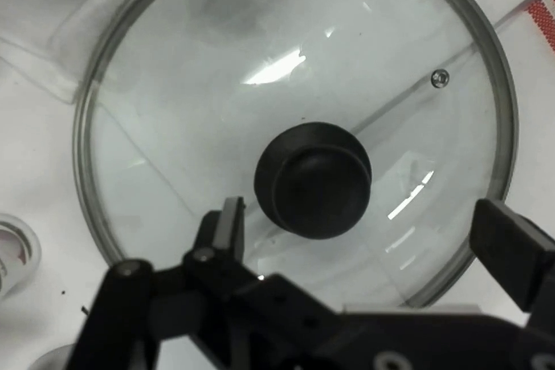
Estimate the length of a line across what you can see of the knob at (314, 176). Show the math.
Physical span ≈ 5.6 cm
Opposite edges: (297, 235), (330, 124)
Span in the image = √((330 - 297)² + (235 - 124)²) = 116 px
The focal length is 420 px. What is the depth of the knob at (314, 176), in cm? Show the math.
Depth = focal length × physical span / span in the image = 420 × 5.6 / 116 = 20.3 cm
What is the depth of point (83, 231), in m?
0.25
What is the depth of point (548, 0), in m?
0.23
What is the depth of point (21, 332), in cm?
26.7
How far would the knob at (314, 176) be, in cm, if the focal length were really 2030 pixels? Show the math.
Depth = focal length × physical span / span in the image = 2030 × 5.6 / 116 = 98.0 cm
